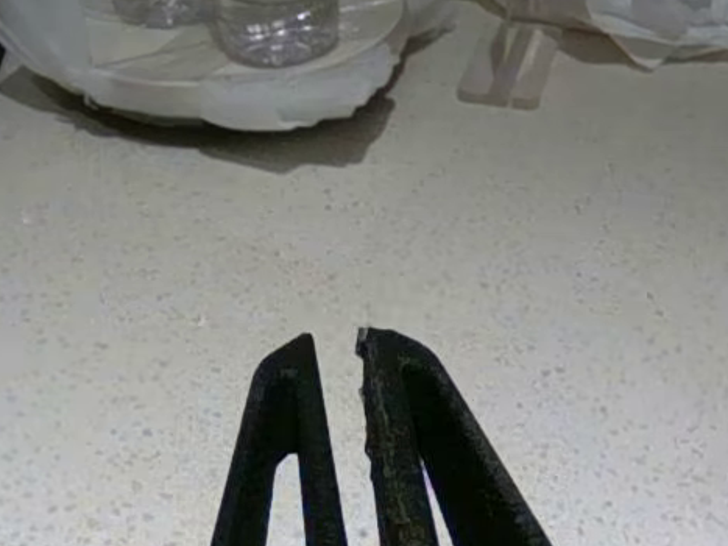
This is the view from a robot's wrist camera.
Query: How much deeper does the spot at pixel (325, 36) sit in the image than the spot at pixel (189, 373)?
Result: It's 15.5 centimeters farther away.
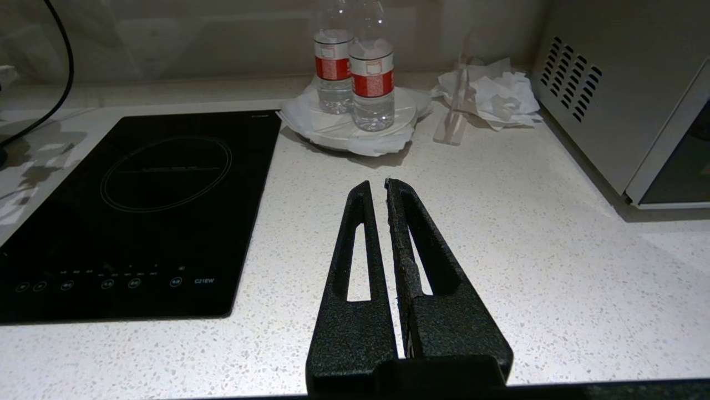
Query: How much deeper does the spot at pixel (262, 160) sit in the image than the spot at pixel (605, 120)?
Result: It's 9.0 centimeters farther away.
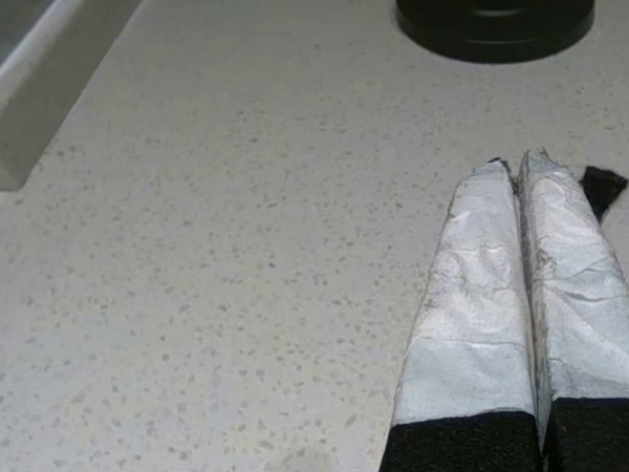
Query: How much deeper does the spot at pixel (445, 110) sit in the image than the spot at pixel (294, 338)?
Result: It's 8.6 centimeters farther away.
